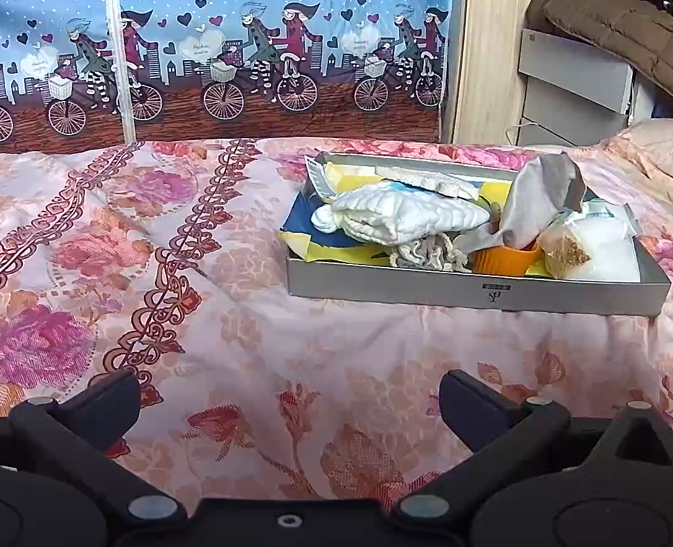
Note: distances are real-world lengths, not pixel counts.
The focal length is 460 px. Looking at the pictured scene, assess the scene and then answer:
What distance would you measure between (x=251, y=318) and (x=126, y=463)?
0.471 ft

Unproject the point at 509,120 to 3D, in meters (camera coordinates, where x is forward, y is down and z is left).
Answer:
(1.183, -0.420, -0.491)

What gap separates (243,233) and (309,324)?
13.4 cm

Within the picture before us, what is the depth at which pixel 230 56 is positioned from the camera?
895mm

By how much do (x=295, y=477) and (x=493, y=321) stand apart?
0.638 feet

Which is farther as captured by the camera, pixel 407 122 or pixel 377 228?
pixel 407 122

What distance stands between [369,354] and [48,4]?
95.3cm

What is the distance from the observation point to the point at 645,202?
0.557 meters

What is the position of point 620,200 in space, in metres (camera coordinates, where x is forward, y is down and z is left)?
(0.542, -0.096, -0.391)

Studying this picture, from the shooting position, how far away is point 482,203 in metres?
0.417

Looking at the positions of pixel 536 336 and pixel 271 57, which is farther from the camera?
pixel 271 57

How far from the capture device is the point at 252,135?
1030 mm

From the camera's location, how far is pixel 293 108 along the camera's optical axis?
40.04 inches

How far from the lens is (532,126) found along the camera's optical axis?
113.2 centimetres

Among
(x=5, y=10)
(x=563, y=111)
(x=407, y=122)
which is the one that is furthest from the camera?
(x=407, y=122)

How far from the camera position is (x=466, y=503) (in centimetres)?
6.3

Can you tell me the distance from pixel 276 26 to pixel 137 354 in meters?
0.841

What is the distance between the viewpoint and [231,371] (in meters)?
0.277

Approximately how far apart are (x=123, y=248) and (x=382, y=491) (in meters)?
0.296

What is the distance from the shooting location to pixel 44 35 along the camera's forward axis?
73.9 cm

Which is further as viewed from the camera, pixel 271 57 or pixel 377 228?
pixel 271 57

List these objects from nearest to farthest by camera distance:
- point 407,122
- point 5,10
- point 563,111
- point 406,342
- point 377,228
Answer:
1. point 406,342
2. point 377,228
3. point 5,10
4. point 563,111
5. point 407,122

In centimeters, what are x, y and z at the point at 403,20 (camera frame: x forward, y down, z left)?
(97.0, -59.4, -17.1)
